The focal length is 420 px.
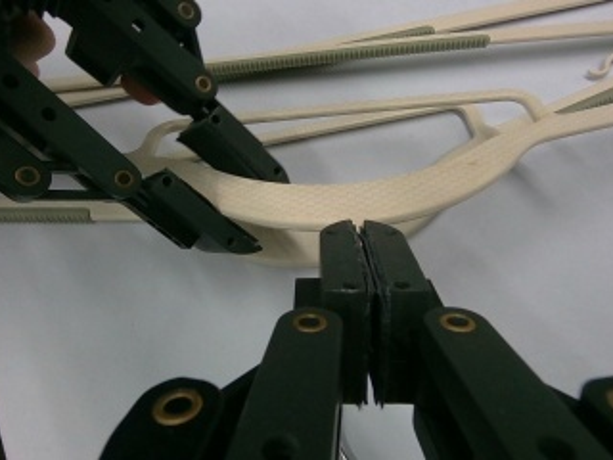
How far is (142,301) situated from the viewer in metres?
0.162

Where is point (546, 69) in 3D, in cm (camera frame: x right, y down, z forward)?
(11.8, -7.9, 19.9)

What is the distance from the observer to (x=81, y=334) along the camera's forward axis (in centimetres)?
15.8

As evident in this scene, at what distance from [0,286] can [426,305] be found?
176mm

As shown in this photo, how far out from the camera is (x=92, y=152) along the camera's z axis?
0.367 feet

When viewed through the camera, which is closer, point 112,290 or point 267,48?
point 112,290

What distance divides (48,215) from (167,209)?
0.287 ft

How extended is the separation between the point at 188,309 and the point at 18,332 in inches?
2.60

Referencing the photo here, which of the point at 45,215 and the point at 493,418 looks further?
the point at 45,215

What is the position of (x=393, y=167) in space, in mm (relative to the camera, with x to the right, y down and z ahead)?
(38, -27, 181)

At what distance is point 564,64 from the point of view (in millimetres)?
200

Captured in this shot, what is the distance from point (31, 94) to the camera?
0.341 feet

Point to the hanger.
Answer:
(376, 196)

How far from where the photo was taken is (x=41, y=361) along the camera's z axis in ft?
0.509

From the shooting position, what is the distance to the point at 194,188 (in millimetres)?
122

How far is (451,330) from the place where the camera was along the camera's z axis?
64 mm

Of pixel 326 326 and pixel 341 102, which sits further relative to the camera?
pixel 341 102

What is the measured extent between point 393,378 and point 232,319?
0.091 m
